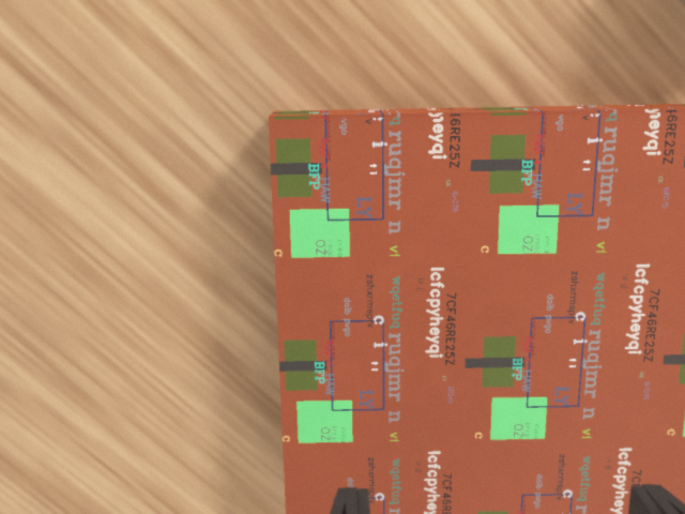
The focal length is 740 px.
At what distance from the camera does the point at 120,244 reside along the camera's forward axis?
0.238m

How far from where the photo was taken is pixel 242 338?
0.246 m

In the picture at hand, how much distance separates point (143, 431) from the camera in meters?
0.255

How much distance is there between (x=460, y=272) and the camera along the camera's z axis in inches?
8.65

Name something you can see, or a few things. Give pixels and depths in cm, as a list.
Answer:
- book [537,306]: 22.2 cm

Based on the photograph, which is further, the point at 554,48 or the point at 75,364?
the point at 75,364

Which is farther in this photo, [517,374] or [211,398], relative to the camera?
[211,398]

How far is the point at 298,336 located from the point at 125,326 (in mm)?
62

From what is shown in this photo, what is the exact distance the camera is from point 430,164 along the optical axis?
0.692ft

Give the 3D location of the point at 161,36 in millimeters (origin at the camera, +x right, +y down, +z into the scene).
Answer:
(-54, -66, 221)

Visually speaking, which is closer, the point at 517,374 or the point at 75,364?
the point at 517,374

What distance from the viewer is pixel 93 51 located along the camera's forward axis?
8.73 inches

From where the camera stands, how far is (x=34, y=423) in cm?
25.5

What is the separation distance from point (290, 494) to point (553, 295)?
0.106m

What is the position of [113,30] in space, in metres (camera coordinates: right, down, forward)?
(-0.068, -0.068, 0.220)

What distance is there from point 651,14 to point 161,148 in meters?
0.154

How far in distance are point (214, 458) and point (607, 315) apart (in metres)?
0.141

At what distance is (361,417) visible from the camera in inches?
9.14
